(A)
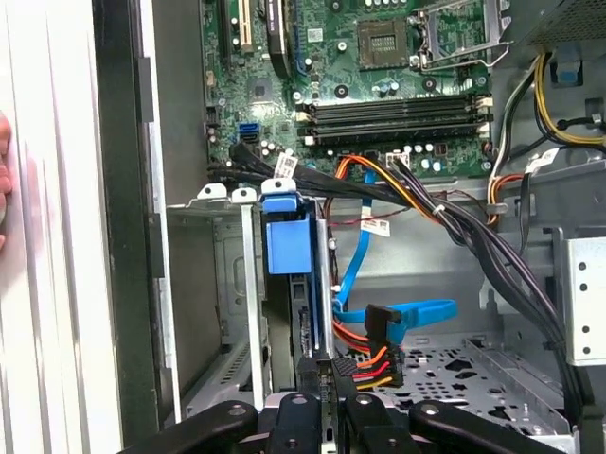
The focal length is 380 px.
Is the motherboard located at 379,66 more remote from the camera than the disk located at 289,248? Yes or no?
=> Yes
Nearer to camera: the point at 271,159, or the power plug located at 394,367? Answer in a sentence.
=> The closer one is the power plug located at 394,367.
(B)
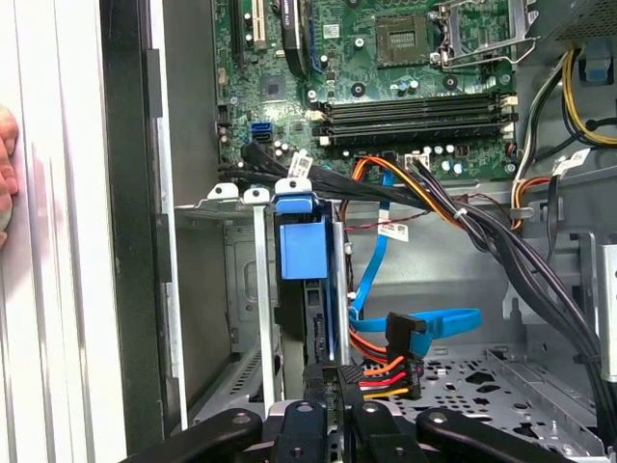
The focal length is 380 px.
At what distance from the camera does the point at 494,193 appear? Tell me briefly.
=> 31.5cm, roughly.
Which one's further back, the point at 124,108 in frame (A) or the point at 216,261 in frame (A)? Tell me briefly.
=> Looks like the point at 216,261 in frame (A).
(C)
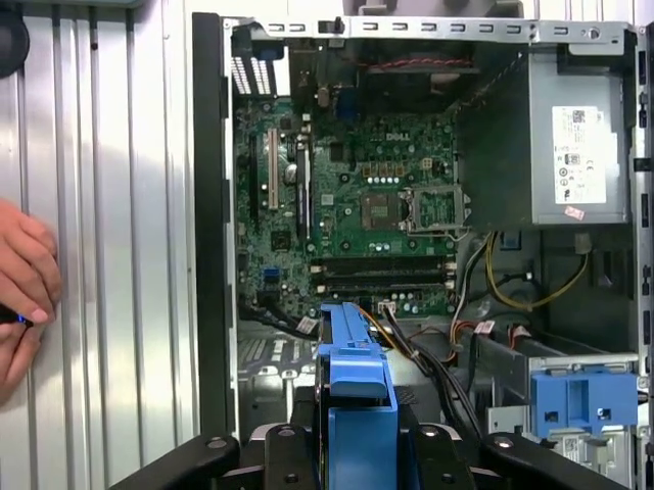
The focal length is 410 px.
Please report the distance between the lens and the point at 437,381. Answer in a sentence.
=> The depth is 38.5cm.
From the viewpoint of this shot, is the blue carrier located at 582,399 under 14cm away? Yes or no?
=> No
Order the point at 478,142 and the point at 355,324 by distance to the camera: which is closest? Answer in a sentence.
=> The point at 355,324 is nearer.
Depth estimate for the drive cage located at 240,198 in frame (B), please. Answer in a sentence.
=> It's roughly 18.4cm from the lens.
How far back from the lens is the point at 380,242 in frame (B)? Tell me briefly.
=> Somewhere near 26.7cm.
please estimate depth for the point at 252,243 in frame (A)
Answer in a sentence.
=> It's about 19.3cm away.
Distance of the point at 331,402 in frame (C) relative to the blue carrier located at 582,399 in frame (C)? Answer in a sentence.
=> It's about 27.8cm.
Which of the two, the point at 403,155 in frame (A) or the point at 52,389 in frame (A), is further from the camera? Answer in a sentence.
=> The farther one is the point at 52,389 in frame (A).
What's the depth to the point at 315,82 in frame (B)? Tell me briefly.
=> Approximately 32.0cm.
